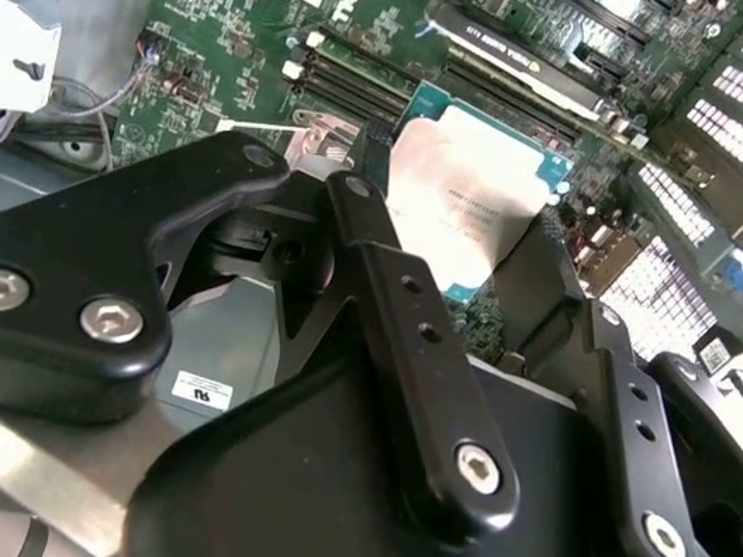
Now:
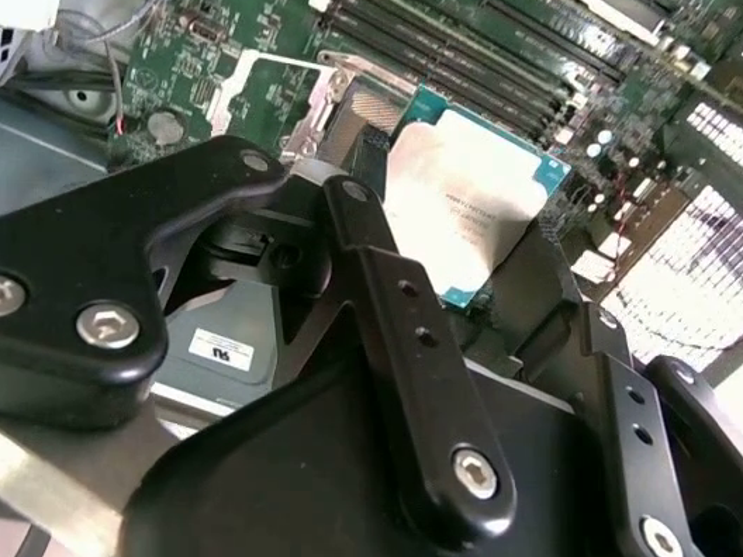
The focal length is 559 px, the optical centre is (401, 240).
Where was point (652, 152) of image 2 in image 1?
[609, 200]
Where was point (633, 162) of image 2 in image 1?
[591, 210]
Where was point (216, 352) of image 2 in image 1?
[197, 393]
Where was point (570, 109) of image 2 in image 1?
hidden
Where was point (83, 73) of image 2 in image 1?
[76, 126]
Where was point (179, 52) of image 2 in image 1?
[164, 110]
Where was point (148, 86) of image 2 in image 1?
[136, 140]
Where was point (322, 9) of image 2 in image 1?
[295, 76]
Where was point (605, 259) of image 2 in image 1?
hidden
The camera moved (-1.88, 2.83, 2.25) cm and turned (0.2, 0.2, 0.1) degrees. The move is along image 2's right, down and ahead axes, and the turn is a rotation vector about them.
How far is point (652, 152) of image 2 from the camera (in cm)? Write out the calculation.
In image 1: (609, 200)
Lens distortion: small
With the camera's turn undone = (609, 200) rotated by (-0.2, -0.2, -0.1) degrees = (607, 202)
Parallax in y = 202 - 152 = 50 px
Pixels from centre = 202 - 240 = -38 px
Depth = (focal length · move down - pixels from centre · move ahead) / parallax = (559 · 2.83 - (-38) · 2.25) / 50 = (1581.97 - (-85.5)) / 50 = 1667.47 / 50 = 33.3 cm
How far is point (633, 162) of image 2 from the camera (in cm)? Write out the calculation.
In image 1: (591, 210)
Lens distortion: small
With the camera's turn undone = (591, 210) rotated by (-0.2, -0.2, -0.1) degrees = (589, 212)
Parallax in y = 212 - 162 = 50 px
Pixels from centre = 212 - 240 = -28 px
Depth = (focal length · move down - pixels from centre · move ahead) / parallax = (559 · 2.83 - (-28) · 2.25) / 50 = (1581.97 - (-63)) / 50 = 1644.97 / 50 = 32.9 cm
